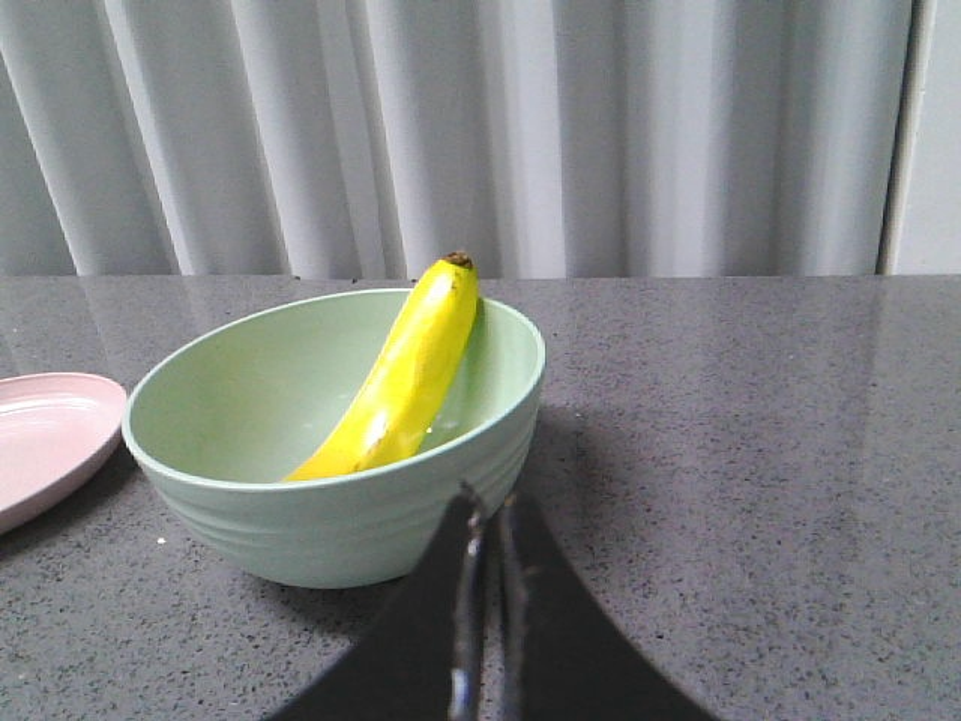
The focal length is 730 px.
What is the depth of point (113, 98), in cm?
77.8
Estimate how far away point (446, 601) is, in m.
0.082
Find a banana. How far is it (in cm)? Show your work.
Location: (382, 428)
Edge pixels: (373, 365), (438, 409)
Span in pixels = sqrt((438 - 373)^2 + (409 - 365)^2) = 78 px
Physical span ≈ 4.2 cm
Depth = focal length * physical span / span in pixels = 730 * 4.2 / 78 = 39.3 cm
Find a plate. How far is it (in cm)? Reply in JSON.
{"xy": [57, 416], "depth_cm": 52.4}
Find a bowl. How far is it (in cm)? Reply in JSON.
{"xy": [242, 404], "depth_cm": 41.1}
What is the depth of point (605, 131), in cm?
65.6
